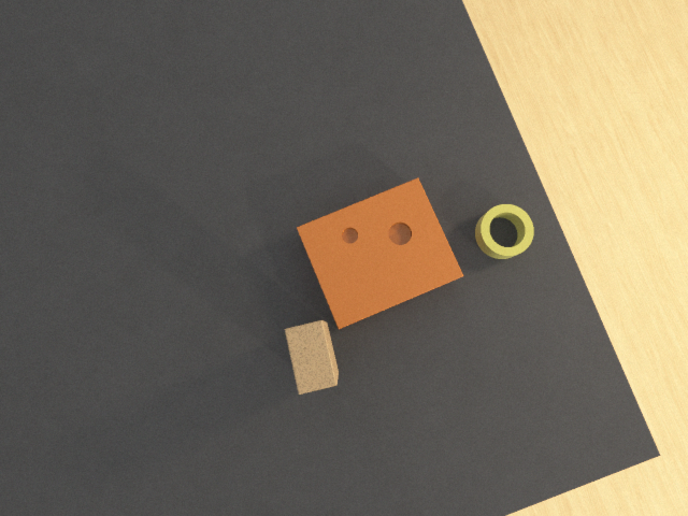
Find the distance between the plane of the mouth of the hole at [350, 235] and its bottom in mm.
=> 5
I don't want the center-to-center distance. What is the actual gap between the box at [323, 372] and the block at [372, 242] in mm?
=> 7
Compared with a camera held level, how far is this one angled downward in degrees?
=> 81
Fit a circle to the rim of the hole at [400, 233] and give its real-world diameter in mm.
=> 20
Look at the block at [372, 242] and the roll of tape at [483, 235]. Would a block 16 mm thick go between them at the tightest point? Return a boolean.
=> True
